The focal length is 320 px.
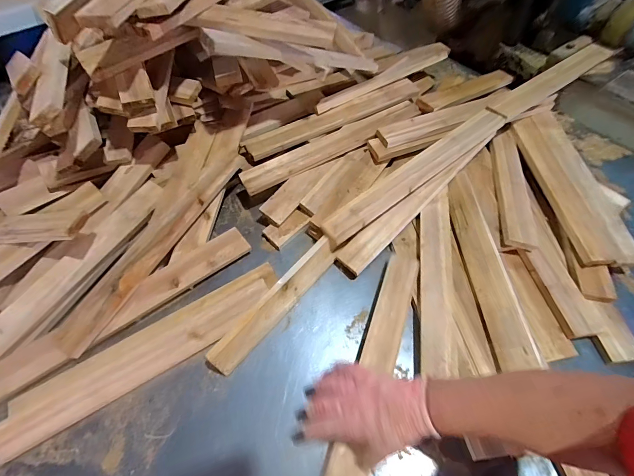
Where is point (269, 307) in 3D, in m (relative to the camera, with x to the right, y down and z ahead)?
(-0.089, 0.131, 0.598)

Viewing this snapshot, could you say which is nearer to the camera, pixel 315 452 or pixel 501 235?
pixel 315 452

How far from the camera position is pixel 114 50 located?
0.610 metres

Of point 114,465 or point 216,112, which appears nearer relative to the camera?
point 114,465

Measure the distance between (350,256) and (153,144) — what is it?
54.0 centimetres

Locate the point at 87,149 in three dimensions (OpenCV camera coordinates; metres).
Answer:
(-0.465, -0.180, 0.647)

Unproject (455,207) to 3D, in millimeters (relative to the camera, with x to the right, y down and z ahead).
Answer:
(314, -70, 722)

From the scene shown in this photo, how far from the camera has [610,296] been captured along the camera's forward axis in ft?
2.032

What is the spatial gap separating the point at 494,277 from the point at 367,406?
0.357 m

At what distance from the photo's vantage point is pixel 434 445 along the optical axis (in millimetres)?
513

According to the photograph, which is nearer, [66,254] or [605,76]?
[66,254]

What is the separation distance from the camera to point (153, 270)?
2.078 ft

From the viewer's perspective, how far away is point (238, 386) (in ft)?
1.876

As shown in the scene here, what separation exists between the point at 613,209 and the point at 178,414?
999 mm

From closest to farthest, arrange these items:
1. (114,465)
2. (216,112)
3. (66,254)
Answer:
(114,465)
(66,254)
(216,112)

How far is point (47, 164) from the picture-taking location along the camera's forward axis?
28.20 inches

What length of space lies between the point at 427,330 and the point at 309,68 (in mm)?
626

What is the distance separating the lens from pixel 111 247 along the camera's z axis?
68.8 cm

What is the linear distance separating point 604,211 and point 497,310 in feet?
1.227

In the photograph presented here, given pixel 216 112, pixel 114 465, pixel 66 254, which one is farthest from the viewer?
pixel 216 112

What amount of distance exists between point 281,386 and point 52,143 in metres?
0.798

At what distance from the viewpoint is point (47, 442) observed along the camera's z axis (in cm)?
53.2

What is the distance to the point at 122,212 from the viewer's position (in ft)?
2.354
